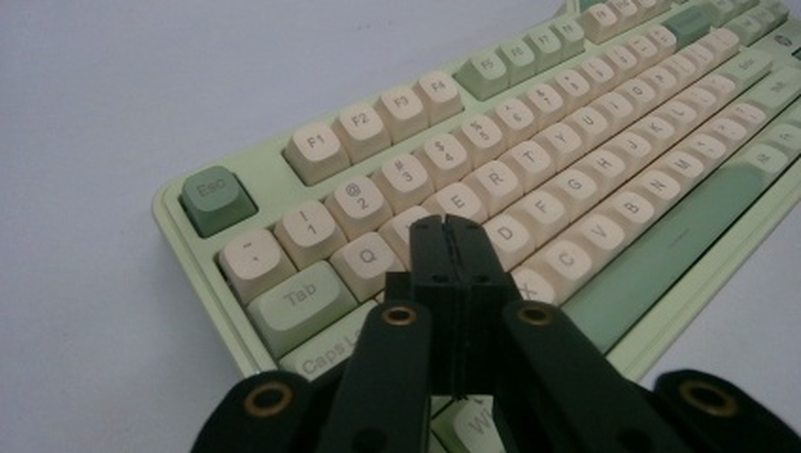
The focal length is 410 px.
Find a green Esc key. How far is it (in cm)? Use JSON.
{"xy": [216, 199], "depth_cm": 12.8}
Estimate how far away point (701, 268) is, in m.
0.143
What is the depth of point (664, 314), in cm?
13.2
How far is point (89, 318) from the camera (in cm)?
14.1
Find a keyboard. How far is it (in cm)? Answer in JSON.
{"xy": [601, 136], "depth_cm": 17.2}
